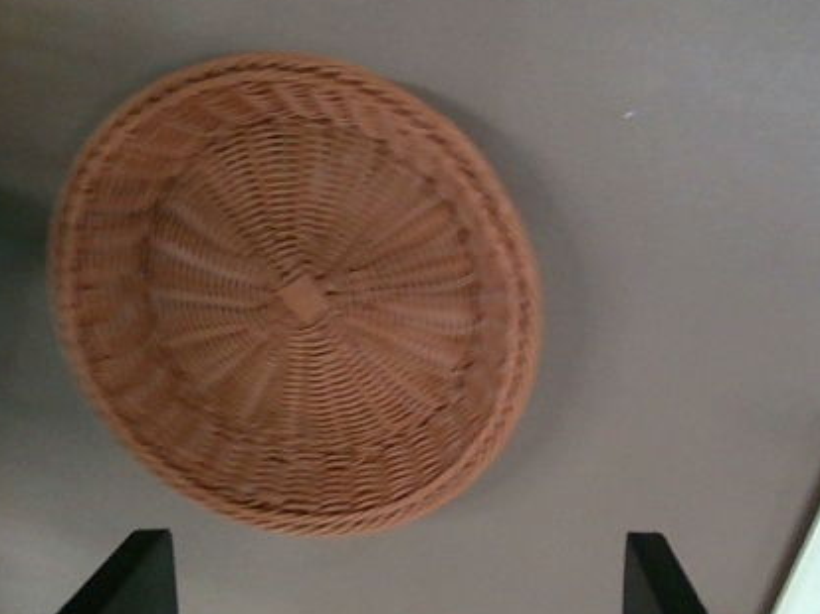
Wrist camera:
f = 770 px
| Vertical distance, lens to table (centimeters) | 46 |
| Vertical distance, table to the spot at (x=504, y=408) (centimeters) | 6 |
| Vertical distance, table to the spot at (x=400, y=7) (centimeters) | 0 |
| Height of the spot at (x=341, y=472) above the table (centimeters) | 3 |
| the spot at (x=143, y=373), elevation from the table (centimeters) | 3 |
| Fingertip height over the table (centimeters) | 32 |
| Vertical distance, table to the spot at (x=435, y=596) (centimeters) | 0 |
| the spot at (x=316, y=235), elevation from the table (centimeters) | 2 |
